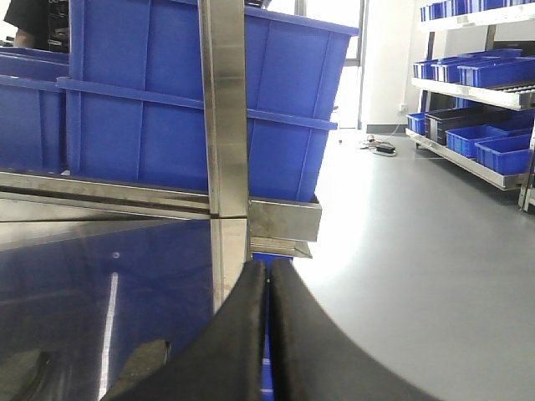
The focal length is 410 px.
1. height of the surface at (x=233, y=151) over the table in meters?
0.109 m.
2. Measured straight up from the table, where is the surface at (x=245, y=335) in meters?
0.199 m.
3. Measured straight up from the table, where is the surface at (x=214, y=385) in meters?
0.203 m.
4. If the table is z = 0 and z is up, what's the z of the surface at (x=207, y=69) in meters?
0.230 m.
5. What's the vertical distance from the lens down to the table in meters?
0.249 m.
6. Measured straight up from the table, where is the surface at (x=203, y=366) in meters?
0.202 m.
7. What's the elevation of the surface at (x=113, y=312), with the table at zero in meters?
0.000 m.
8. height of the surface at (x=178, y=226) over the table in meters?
0.000 m.
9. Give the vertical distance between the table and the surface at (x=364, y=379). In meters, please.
0.203 m.
